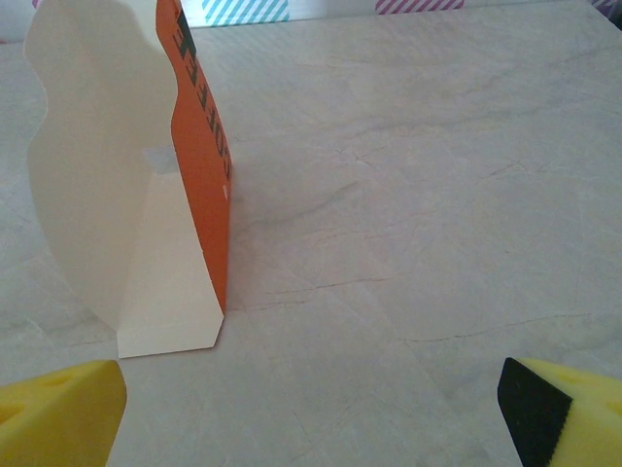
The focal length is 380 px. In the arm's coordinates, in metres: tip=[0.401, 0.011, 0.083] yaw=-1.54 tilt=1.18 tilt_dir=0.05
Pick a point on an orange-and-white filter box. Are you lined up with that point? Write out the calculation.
Orange-and-white filter box: at (125, 194)
Going straight down, the gripper lands at: (323, 447)
Error right in the picture ≈ -0.106 m
Error up in the picture ≈ 0.123 m
Picture right, in the arm's axes = (cos(yaw), sin(yaw)) = (cos(-1.54), sin(-1.54)) = (0.031, -1.000)
Picture up, in the arm's axes = (-sin(yaw), cos(yaw)) = (1.000, 0.031)
Move = error right * picture right + error up * picture up = -0.106 * (0.031, -1.000) + 0.123 * (1.000, 0.031) = (0.120, 0.110) m
New position = tip + move = (0.401, 0.011) + (0.120, 0.110) = (0.521, 0.121) m
Distance to move = sqrt(0.120^2 + 0.110^2) = 0.163 m
Lined up (within 0.02 m)? 0.163 >= 0.02, so no
